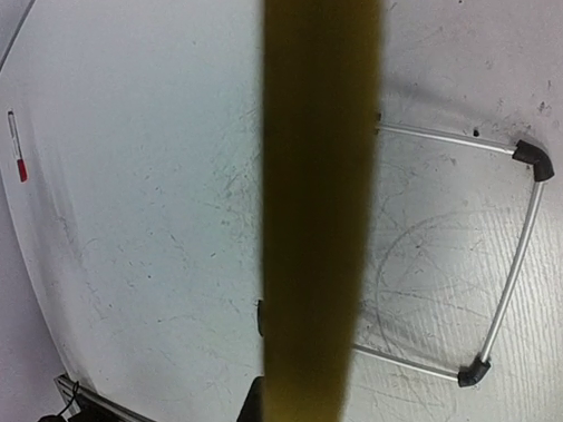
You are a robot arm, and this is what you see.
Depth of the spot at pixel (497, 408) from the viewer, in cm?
21 cm
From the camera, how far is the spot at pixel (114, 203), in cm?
41 cm
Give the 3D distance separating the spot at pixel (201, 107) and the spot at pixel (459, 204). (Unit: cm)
21 cm
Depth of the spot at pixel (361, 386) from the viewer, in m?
0.27 m
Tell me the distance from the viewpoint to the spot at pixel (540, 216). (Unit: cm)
18 cm
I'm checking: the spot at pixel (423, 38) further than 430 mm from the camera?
no
